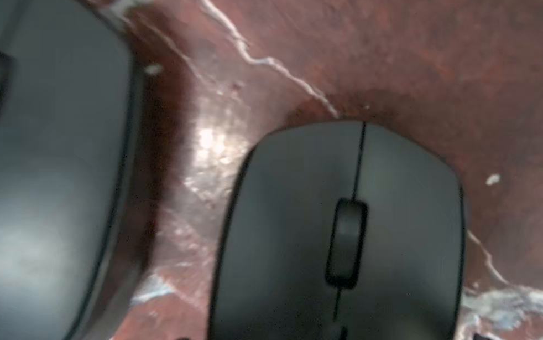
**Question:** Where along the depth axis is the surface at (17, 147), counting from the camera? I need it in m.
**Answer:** 0.085 m

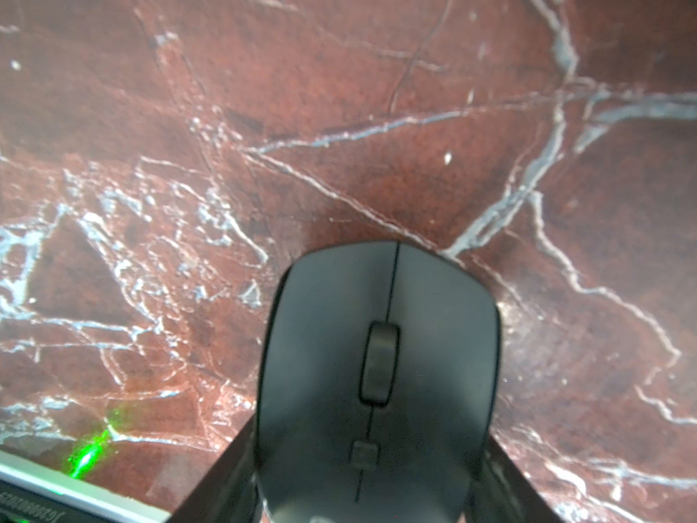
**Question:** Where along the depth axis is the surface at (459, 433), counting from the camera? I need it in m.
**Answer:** 0.066 m

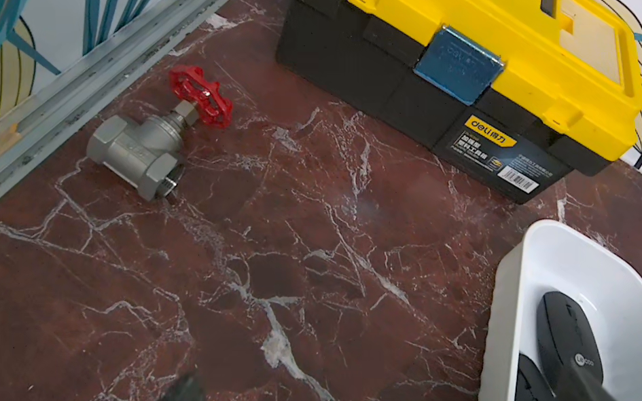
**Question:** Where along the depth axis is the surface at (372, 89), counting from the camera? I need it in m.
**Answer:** 0.468 m

